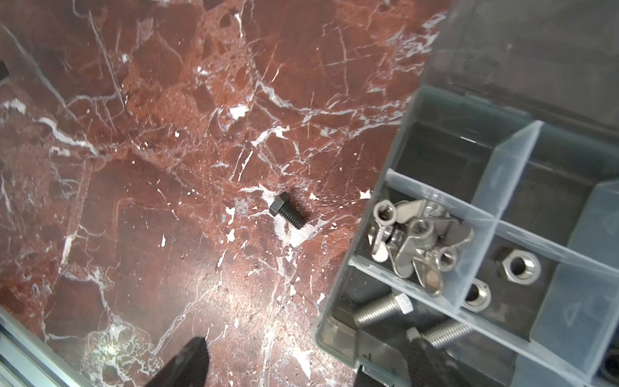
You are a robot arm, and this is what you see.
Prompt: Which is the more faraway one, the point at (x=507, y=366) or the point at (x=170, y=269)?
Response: point at (x=170, y=269)

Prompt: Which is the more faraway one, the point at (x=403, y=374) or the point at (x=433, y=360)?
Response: point at (x=403, y=374)

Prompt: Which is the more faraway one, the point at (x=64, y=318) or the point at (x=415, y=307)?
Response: point at (x=64, y=318)

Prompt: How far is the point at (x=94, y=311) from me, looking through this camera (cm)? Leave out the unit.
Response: 29.1

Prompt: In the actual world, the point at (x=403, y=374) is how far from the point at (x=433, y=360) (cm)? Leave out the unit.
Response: 13.7

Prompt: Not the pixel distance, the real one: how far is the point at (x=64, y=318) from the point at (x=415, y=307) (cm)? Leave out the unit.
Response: 40.3

